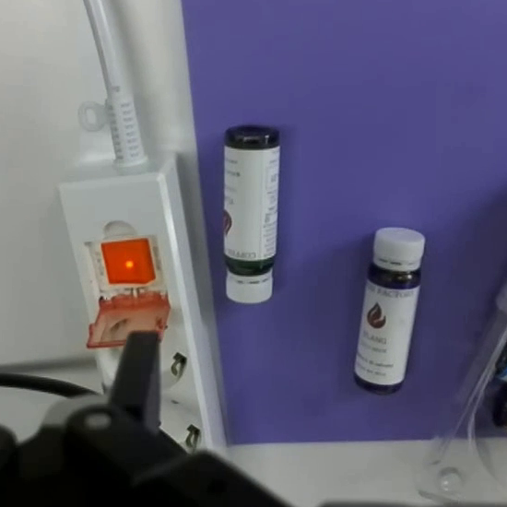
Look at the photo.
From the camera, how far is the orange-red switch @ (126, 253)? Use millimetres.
296 millimetres
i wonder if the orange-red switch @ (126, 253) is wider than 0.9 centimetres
yes
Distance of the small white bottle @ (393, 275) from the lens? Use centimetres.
30.3 centimetres
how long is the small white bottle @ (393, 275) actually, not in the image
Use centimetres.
8.0 centimetres
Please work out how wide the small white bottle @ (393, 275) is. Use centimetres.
2.4 centimetres
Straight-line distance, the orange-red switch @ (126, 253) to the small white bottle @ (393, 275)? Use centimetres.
11.9 centimetres
